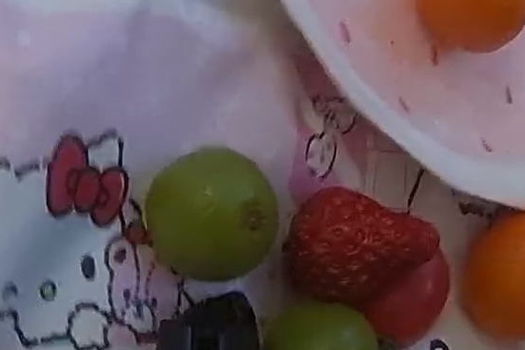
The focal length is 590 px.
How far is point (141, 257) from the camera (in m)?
0.146
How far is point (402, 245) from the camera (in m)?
0.150
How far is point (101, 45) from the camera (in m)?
0.136
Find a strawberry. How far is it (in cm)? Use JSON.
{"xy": [347, 247], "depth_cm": 14.6}
